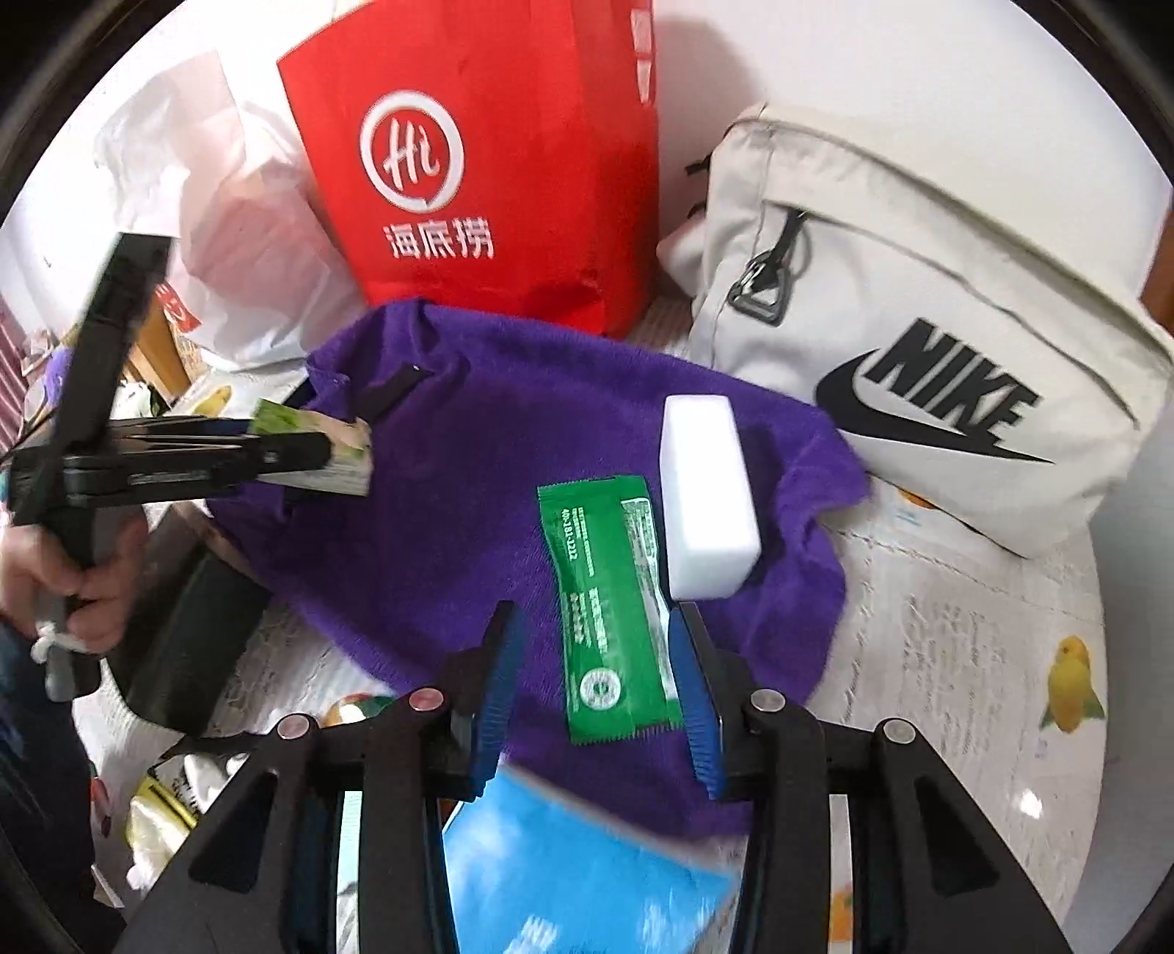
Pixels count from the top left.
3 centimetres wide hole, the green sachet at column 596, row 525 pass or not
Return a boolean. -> false
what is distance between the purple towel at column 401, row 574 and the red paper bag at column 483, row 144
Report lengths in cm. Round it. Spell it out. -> twenty-four centimetres
